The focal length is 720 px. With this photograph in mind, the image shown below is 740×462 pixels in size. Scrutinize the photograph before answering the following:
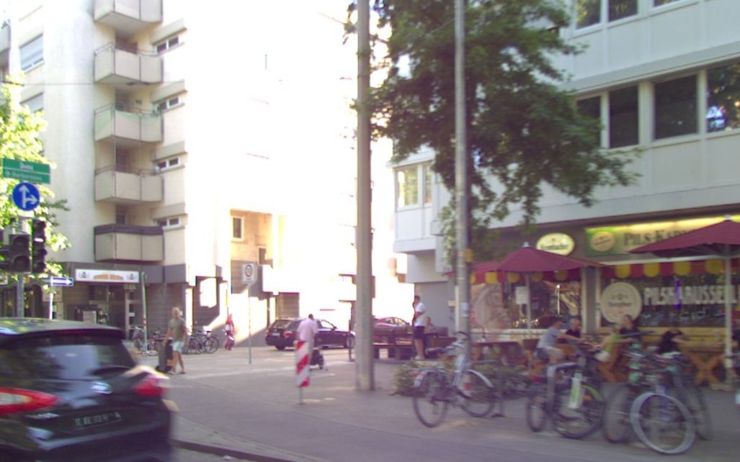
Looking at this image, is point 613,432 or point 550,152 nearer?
point 613,432

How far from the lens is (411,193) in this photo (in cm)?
2359

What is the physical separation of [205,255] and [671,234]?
21.6 m

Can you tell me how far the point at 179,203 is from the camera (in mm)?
32115

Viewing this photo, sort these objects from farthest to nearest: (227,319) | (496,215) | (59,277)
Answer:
(227,319) → (59,277) → (496,215)

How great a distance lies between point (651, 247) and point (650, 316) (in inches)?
72.6

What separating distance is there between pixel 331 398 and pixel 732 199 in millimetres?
8550

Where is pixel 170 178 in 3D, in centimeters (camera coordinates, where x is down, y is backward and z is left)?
(-227, -3268, 908)

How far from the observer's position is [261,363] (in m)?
35.6

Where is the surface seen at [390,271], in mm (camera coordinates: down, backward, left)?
(2404, -43018, -1184)

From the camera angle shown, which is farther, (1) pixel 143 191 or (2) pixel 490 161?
(1) pixel 143 191

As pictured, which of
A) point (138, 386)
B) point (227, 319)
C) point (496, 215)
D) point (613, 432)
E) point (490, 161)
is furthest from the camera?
point (227, 319)

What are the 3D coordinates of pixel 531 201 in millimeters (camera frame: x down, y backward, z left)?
(-627, -17059, -3737)

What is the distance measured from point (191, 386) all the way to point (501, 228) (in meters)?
10.1

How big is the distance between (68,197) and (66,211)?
2.79 metres

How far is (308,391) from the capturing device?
13760 millimetres

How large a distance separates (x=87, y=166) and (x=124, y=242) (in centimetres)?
401

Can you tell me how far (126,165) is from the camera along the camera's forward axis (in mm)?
35170

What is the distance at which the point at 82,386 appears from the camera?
4.58 metres

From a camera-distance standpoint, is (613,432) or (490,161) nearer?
(613,432)

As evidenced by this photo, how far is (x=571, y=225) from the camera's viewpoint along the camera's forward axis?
17.5m

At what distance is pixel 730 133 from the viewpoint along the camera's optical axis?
1448cm

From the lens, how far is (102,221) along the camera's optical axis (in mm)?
33019
